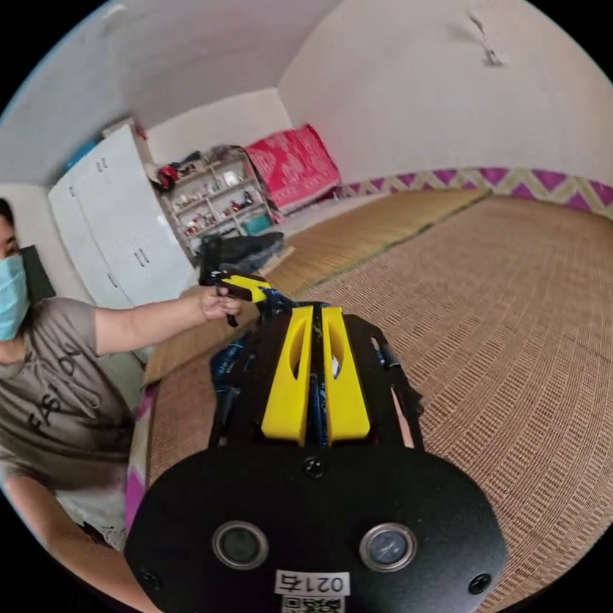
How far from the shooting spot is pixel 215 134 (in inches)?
91.53

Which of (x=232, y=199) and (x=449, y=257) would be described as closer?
(x=449, y=257)

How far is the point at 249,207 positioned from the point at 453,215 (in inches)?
101.47

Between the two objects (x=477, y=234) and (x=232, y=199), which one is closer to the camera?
(x=477, y=234)

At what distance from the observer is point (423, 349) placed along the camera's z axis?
371 mm

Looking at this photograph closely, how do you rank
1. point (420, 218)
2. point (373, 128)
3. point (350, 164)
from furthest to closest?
point (350, 164) → point (373, 128) → point (420, 218)

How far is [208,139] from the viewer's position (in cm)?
231.5

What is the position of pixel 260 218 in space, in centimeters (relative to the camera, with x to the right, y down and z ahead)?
(-65.9, -124.3, 277.7)

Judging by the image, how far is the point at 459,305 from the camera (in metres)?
0.417

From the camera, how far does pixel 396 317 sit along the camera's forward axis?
0.469 metres

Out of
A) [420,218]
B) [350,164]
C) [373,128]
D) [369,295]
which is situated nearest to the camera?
[369,295]

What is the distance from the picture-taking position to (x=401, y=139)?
138.3 centimetres

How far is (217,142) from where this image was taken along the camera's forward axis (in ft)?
7.804

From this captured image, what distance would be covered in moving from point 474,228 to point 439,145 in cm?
108.1

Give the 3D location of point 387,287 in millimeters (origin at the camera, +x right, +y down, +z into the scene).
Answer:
(238, -58, 584)

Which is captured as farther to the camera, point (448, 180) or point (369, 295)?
point (448, 180)

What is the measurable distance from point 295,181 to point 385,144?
1.220 metres

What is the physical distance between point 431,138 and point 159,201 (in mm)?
2864

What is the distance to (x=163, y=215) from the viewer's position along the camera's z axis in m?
2.011

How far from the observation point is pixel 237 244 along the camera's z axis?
3.770 ft

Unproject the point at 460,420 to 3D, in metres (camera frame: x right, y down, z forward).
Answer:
(0.239, 0.179, 0.240)

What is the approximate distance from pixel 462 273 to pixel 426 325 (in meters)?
0.258

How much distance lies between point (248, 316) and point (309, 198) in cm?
228.9
